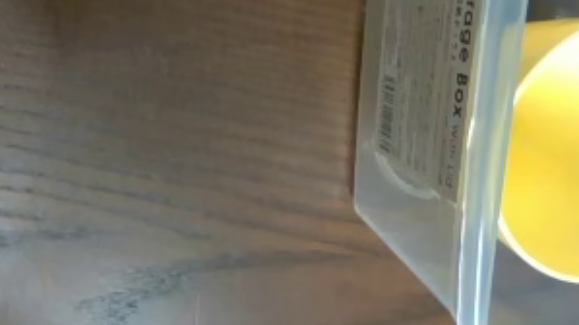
<question>The spot at (31, 254) vs the spot at (324, 204): is the first one nearer the camera?</question>
<answer>Yes.</answer>
<question>how far away is the spot at (233, 55) from the camera in this shot
Use metres.</question>
<answer>0.232</answer>
<question>Depth estimate for the spot at (47, 175), please. Use metres.</question>
<answer>0.220</answer>
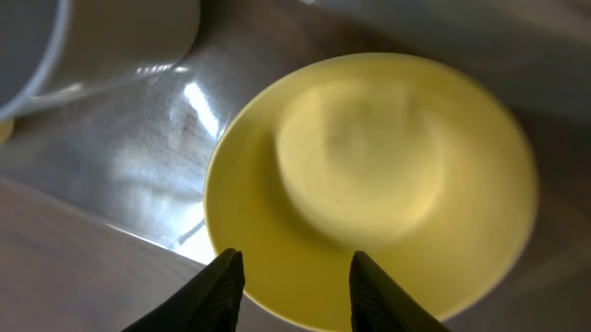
<question>how far away is the spot at (564, 37) from the camera in this shot
Use metres.</question>
<answer>0.134</answer>
<question>Depth estimate for the spot at (365, 87), please. Use metres.</question>
<answer>0.143</answer>
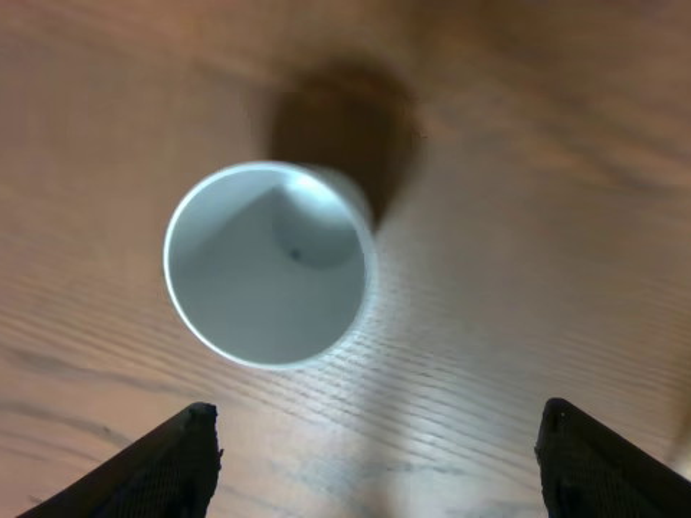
<question>how far away is the spot at (439, 190) from the camera in this shot
Use metres.</question>
<answer>0.233</answer>
<question>Depth estimate for the spot at (292, 380), please. Use metres.</question>
<answer>0.278</answer>
